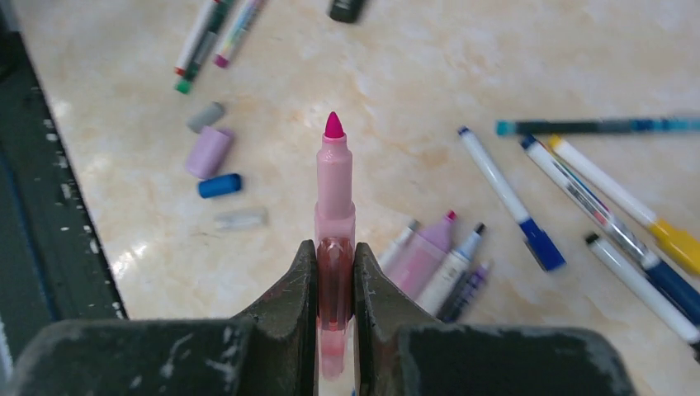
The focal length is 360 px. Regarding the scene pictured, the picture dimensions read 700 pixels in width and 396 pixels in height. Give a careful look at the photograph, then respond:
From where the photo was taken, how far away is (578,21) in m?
0.235

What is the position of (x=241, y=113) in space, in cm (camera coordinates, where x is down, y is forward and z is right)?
(-7.2, 29.4, -9.0)

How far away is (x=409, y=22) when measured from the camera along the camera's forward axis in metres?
0.267

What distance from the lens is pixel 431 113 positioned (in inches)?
9.94

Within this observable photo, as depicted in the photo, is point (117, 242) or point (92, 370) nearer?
point (92, 370)

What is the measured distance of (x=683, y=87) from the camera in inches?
8.45

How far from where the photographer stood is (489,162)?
0.756 feet

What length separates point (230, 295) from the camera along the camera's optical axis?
0.274 meters

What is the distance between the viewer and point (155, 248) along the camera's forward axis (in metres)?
0.298

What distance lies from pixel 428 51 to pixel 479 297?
0.176 m

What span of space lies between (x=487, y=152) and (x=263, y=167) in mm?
166

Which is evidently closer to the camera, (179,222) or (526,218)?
(526,218)

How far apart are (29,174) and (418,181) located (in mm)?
375

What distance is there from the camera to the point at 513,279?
0.224 meters

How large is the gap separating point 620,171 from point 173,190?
0.327 meters

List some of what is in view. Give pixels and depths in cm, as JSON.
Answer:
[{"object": "yellow cap", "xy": [677, 245], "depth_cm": 19.5}, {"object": "blue cap", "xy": [545, 245], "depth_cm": 21.1}, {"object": "pink highlighter", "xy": [334, 181], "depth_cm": 10.8}]

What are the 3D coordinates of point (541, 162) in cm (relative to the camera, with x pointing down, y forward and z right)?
(-2.4, 22.2, 12.0)

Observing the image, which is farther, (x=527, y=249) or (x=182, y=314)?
(x=182, y=314)
